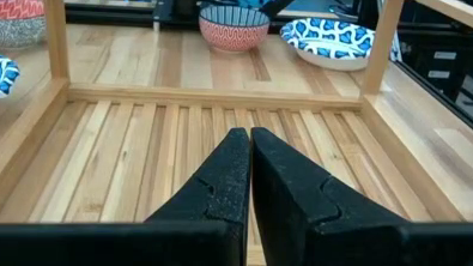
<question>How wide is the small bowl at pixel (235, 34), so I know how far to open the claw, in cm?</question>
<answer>Close to 10.9 cm.</answer>
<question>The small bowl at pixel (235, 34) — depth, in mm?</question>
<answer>I'd say 613 mm.</answer>
